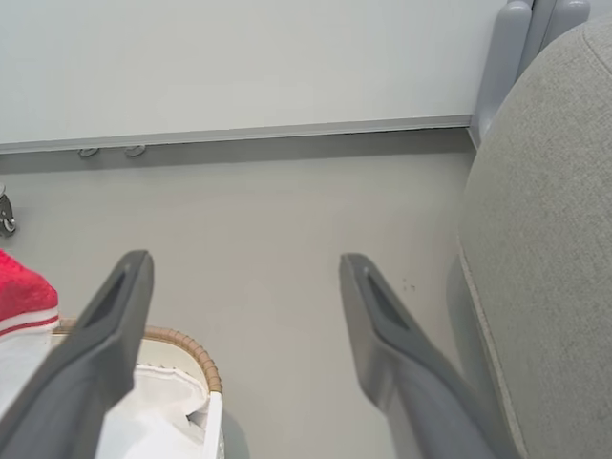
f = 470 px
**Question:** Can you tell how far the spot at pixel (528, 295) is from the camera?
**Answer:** 34.5 centimeters

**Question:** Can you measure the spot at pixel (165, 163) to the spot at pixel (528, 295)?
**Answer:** 61.7 centimeters

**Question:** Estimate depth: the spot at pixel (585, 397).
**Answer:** 28.1 centimeters

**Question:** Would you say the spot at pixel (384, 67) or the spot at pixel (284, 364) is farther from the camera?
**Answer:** The spot at pixel (384, 67)

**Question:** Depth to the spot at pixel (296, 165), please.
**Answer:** 77.3 centimeters

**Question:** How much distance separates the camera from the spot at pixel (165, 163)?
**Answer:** 79.3 centimeters

